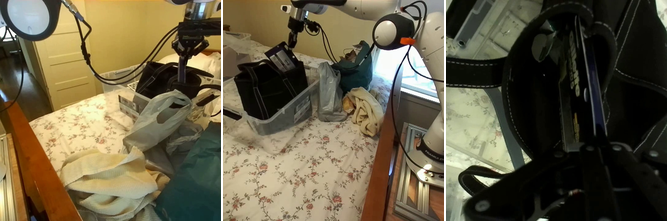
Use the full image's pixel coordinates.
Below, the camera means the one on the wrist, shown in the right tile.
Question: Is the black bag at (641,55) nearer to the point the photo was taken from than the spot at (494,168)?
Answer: yes

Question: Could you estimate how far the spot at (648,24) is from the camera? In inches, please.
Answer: 15.3 in.

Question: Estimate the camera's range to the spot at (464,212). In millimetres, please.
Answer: The depth is 80 mm.

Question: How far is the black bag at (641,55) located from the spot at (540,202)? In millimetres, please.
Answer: Estimated: 309 mm.

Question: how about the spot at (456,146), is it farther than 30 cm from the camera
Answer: yes

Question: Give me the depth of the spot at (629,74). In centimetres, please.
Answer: About 33.3 cm.

